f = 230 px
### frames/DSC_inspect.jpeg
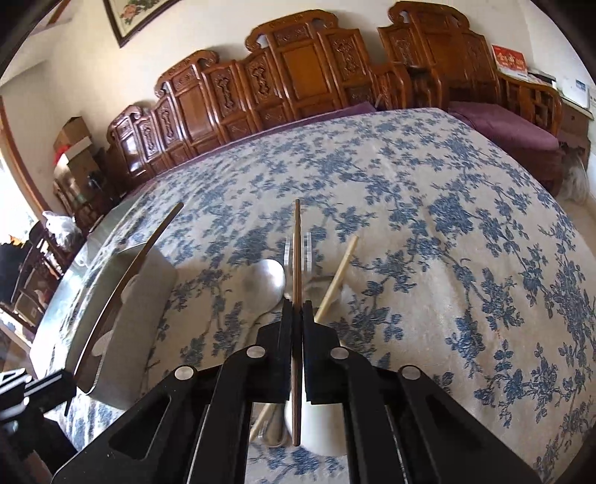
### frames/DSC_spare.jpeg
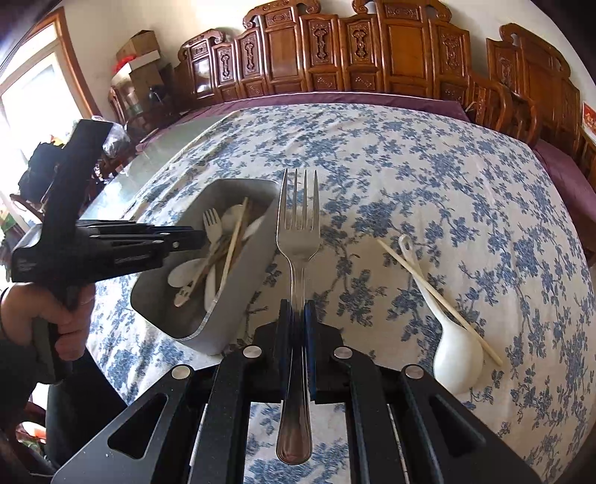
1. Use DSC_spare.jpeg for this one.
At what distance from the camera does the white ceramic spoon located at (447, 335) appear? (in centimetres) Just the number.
15.7
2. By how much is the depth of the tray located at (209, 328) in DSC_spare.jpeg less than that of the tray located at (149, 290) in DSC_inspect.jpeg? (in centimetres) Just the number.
4.3
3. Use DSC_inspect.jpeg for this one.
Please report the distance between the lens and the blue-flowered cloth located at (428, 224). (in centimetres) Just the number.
20.4
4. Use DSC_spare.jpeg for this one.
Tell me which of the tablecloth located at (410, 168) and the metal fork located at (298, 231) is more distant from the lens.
tablecloth
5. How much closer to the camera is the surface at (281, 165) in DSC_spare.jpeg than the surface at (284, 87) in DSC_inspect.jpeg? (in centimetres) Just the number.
60.9
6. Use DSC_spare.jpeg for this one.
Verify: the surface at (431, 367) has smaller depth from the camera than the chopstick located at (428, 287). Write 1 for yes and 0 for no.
1
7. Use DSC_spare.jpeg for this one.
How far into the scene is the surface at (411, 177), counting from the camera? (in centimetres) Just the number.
31.0
